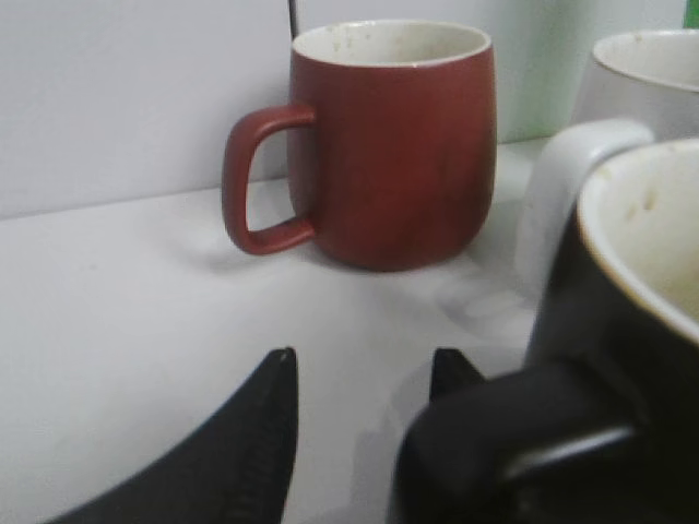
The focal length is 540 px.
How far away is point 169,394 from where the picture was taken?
16.8 centimetres

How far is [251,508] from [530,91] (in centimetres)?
31.5

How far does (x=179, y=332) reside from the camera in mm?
193

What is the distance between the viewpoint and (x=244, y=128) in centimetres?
18.6

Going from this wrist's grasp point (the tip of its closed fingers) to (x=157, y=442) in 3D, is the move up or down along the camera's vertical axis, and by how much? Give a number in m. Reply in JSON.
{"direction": "down", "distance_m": 0.021}

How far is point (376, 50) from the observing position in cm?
24.6

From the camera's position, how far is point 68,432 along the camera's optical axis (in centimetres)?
15.8

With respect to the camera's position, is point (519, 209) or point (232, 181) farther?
point (519, 209)

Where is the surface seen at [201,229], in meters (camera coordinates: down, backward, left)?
(-0.007, -0.255, 0.070)

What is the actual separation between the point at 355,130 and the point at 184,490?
0.472ft

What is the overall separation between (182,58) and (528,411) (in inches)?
9.57

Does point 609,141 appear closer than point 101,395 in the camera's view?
Yes

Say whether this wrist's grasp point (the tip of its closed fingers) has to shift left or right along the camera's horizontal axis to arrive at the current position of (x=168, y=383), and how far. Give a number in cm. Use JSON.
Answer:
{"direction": "left", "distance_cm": 6.0}

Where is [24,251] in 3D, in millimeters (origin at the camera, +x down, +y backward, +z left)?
(4, -244, 146)

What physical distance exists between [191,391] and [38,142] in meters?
0.17

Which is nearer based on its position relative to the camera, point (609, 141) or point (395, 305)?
point (609, 141)

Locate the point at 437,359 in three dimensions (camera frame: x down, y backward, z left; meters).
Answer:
(0.024, -0.112, -0.018)

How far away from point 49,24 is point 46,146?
57 millimetres

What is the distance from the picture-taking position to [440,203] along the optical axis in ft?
0.67

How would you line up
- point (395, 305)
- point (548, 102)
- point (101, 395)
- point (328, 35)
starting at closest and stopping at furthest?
point (101, 395), point (395, 305), point (328, 35), point (548, 102)

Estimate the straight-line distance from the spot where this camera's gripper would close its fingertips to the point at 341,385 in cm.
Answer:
5.0

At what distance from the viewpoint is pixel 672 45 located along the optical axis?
19.8 centimetres

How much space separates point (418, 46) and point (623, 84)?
107mm

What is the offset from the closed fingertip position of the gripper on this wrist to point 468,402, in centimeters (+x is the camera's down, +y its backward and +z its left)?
(-1.1, 3.8, -1.5)

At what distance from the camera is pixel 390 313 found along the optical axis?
0.648 ft

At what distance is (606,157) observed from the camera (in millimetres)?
145

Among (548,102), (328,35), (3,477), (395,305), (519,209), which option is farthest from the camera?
(548,102)
